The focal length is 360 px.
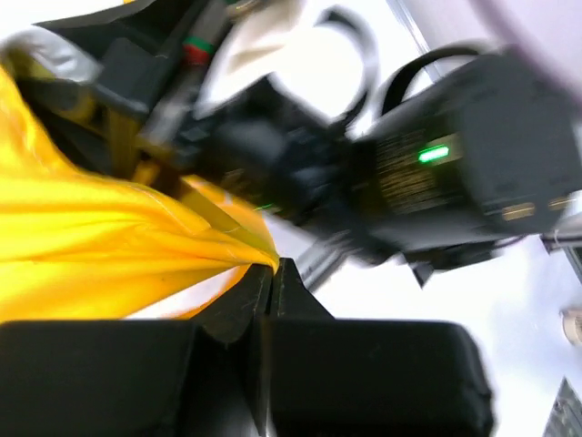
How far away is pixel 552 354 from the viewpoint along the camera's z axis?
0.696 m

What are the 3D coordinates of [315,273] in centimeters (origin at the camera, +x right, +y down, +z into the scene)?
(3.0, 6.5, 45.4)

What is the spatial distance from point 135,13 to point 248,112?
7.3 centimetres

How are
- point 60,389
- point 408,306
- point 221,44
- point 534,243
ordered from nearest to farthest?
point 60,389 < point 221,44 < point 408,306 < point 534,243

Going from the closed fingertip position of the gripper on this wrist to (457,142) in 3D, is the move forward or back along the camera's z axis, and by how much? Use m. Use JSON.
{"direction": "back", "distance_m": 0.047}

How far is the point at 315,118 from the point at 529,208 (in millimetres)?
88

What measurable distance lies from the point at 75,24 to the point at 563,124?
0.663 feet

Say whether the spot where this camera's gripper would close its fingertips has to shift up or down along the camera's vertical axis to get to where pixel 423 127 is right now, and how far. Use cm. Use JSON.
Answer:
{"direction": "up", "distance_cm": 4.7}

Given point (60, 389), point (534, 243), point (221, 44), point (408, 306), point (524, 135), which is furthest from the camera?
point (534, 243)

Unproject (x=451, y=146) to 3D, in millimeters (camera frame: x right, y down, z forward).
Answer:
(47, -22, 104)

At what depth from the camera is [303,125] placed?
14.9cm

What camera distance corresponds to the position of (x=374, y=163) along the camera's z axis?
0.444 ft

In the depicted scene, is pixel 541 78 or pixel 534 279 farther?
pixel 534 279

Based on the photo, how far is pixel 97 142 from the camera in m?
0.179

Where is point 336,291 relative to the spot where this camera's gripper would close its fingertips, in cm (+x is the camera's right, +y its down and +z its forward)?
(6.5, 7.3, 31.0)

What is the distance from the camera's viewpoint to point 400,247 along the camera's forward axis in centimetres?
16.4

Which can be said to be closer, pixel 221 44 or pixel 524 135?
pixel 524 135

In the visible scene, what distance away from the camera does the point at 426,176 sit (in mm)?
114

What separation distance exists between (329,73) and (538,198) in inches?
18.59

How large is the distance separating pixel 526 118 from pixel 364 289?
1.325ft

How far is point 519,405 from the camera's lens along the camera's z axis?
0.621 m

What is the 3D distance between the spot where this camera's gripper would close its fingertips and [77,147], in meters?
0.121

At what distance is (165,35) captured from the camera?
0.156m

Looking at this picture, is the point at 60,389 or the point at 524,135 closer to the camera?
the point at 60,389

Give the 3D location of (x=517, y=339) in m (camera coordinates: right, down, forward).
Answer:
(0.416, 0.215, 0.647)

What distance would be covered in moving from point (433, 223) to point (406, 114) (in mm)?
39

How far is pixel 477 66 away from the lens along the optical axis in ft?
0.337
